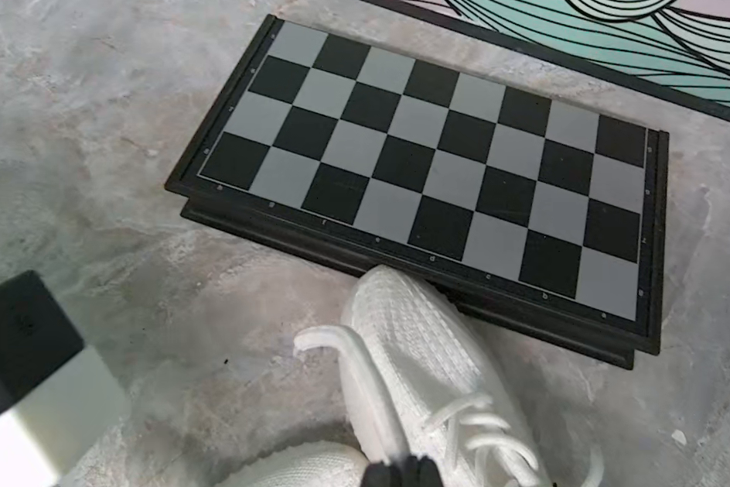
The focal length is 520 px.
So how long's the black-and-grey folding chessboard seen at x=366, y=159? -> 31.8 centimetres
